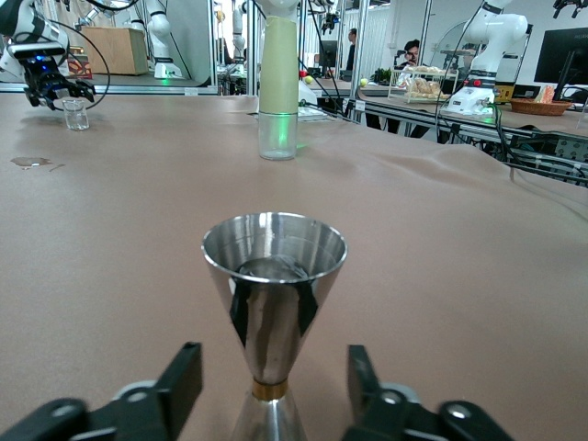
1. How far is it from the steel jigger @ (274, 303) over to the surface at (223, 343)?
137 millimetres
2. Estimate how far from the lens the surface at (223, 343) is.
230 millimetres
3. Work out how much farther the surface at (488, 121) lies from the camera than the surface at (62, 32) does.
586 millimetres
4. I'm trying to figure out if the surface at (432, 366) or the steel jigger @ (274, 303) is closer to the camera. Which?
the steel jigger @ (274, 303)
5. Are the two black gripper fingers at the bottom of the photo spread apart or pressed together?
Spread apart
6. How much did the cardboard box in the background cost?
Can't tell from the photo
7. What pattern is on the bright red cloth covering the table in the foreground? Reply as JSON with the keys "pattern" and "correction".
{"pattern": null, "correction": "The table's covering is plain brown, not bright red, and has no pattern."}
